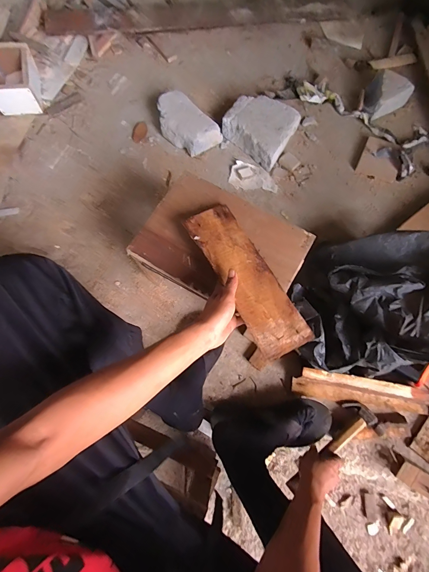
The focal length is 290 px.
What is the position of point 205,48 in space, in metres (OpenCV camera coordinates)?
(-0.033, -0.846, 1.043)

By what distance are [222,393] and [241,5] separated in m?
1.324

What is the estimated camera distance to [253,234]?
1.989ft

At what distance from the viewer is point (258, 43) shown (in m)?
1.044

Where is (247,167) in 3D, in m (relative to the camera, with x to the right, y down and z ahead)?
(0.101, -0.360, 0.885)

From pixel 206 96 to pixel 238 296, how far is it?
2.587 ft

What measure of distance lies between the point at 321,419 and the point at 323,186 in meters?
0.637

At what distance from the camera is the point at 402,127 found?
36.54 inches

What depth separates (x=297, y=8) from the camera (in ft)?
3.487

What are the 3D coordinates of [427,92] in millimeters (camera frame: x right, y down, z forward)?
(695, -633, 955)

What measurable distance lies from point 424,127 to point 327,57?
0.416 metres

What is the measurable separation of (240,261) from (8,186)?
0.804 metres

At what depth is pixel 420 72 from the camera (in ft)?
3.156

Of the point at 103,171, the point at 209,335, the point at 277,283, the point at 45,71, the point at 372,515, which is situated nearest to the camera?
the point at 209,335

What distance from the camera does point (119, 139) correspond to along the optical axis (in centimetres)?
92.8

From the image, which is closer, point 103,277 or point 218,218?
point 218,218

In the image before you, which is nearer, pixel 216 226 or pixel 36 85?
pixel 216 226

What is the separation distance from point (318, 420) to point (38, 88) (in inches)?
50.42

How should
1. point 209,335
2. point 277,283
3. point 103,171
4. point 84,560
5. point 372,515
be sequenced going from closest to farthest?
point 84,560, point 209,335, point 277,283, point 372,515, point 103,171

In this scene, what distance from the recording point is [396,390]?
2.110ft

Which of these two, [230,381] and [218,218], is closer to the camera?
[218,218]

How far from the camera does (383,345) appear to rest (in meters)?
0.564

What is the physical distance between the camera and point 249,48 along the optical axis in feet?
3.411
